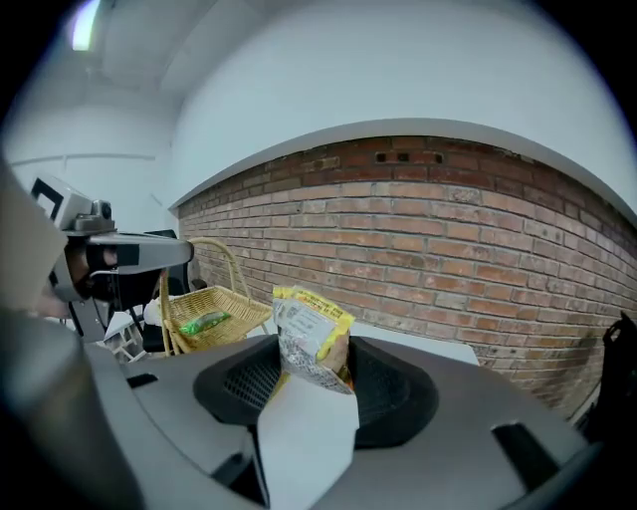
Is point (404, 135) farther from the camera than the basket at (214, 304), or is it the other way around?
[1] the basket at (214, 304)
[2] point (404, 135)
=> [2] point (404, 135)
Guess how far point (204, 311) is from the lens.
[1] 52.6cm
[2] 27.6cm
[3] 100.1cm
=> [2] 27.6cm
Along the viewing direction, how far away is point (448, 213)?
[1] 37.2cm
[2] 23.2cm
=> [1] 37.2cm
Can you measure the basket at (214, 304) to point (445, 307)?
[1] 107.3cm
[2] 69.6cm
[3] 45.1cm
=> [2] 69.6cm
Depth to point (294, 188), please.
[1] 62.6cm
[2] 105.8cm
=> [1] 62.6cm
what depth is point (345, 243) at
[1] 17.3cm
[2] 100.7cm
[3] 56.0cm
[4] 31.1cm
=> [3] 56.0cm
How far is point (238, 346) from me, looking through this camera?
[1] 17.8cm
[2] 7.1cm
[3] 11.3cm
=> [2] 7.1cm
